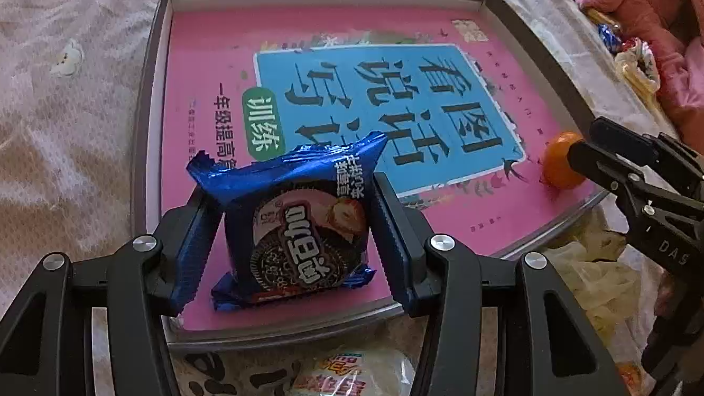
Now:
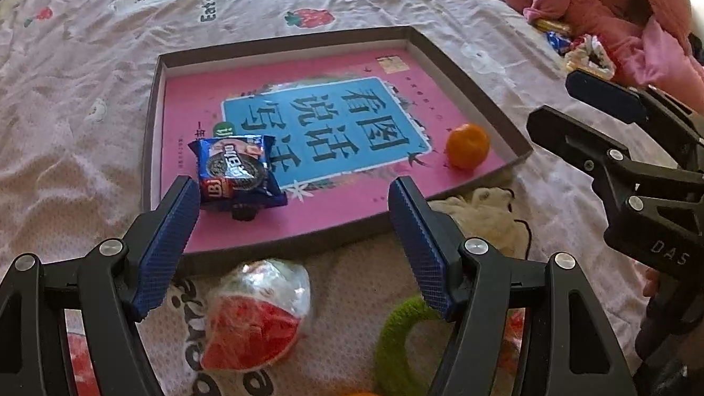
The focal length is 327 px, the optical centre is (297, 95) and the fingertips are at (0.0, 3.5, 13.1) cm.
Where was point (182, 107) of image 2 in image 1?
[195, 56]
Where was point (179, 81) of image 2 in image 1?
[191, 18]
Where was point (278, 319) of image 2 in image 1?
out of view
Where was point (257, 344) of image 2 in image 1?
out of view
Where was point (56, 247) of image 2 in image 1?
[10, 274]
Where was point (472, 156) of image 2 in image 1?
[574, 174]
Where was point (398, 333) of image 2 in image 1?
out of view
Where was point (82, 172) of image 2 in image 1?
[40, 158]
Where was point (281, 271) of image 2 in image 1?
[379, 378]
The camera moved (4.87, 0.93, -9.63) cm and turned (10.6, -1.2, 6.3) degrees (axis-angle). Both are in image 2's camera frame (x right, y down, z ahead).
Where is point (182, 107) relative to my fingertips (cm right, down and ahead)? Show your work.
In image 1: (195, 56)
Lens distortion: small
Corrected for the turn = (195, 56) rotated by (-10.6, 1.2, -6.3) degrees = (202, 128)
Parallax in y = 128 - 107 = 21 px
Pixels from centre = 128 - 95 = 33 px
Depth = (focal length · move down - pixels from centre · move ahead) / parallax = (327 · 0.93 - 33 · (-9.63)) / 21 = (304.11 - (-317.79)) / 21 = 621.9 / 21 = 29.6 cm
Right of the camera ≈ -10.9 cm
Down from the camera ≈ 1.1 cm
Offset = (right, down, depth) - fingertips = (-10.9, 1.1, 29.6) - (0.0, 3.5, 13.1) = (-10.9, -2.4, 16.5) cm
If I closed now, would that point be between the fingertips? no
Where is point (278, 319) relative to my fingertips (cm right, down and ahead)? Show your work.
In image 1: out of view, so can't triangulate
Depth by eye ≈ 12.3 cm
Right of the camera ≈ -0.8 cm
Down from the camera ≈ 10.1 cm
Offset = (right, down, depth) - fingertips = (-0.8, 10.1, 12.3) - (0.0, 3.5, 13.1) = (-0.8, 6.6, -0.8) cm
If I closed now, would that point be between the fingertips? no
